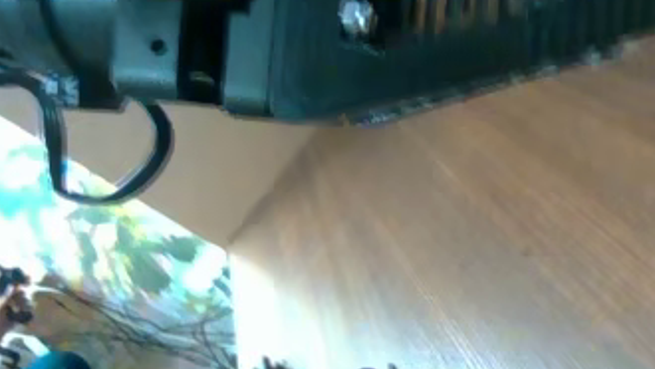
| camera range to the spot at pixel 399,231 (centimetres) | 53.6 |
| closest between the spot at pixel 473,133 and the spot at pixel 114,280 | spot at pixel 473,133 |
| the spot at pixel 497,245 camera range (centimetres) | 42.0 |
| which nearer the spot at pixel 362,298 or the spot at pixel 253,66 | spot at pixel 253,66 |
